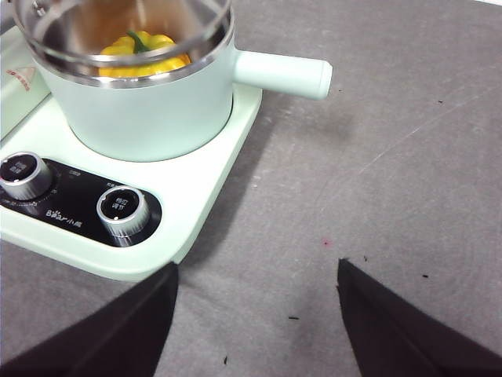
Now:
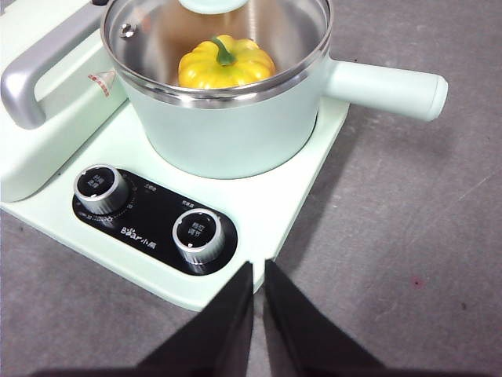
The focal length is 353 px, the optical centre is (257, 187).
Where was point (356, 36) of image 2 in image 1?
[270, 40]
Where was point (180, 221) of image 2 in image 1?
[104, 198]
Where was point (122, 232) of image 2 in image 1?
[47, 214]
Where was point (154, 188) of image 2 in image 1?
[78, 174]
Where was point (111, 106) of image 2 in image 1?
[33, 100]
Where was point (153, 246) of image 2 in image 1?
[79, 225]
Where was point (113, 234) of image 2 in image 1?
[38, 217]
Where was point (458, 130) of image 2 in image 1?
[357, 117]
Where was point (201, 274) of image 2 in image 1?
[127, 245]
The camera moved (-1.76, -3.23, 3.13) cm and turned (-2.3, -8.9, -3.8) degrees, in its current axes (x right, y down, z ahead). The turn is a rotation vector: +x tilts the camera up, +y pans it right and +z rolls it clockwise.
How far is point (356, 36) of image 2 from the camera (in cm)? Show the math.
Same point in image 1: (270, 40)
Lens distortion: small
Without the rotation = (270, 40) rotated by (2.3, 8.9, 3.8) degrees = (337, 23)
Shift in x = 337 - 356 = -19 px
Pixels from centre = 337 - 257 = 80 px
Depth = (focal length * move right - pixels from centre * move ahead) / shift = (353 * (-1.76) - 80 * 3.13) / (-19) = (-621.28 - 250.4) / (-19) = -871.68 / (-19) = 45.9 cm
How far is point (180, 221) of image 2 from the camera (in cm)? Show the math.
Same point in image 1: (104, 198)
Lens distortion: small
Without the rotation = (104, 198) rotated by (2.3, 8.9, 3.8) degrees = (166, 176)
Shift in y = 176 - 221 = -45 px
Pixels from centre = 176 - 187 = -11 px
Depth = (focal length * move down - pixels from centre * move ahead) / shift = (353 * (-3.23) - (-11) * 3.13) / (-45) = (-1140.19 - (-34.43)) / (-45) = -1105.76 / (-45) = 24.6 cm
